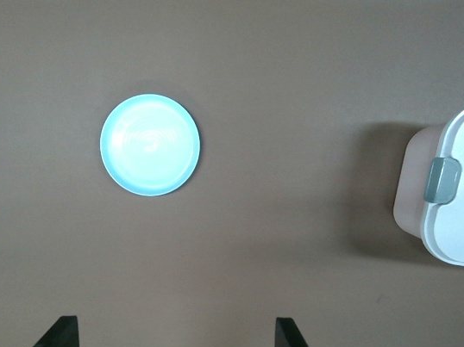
true width of the blue plate = 7 inches
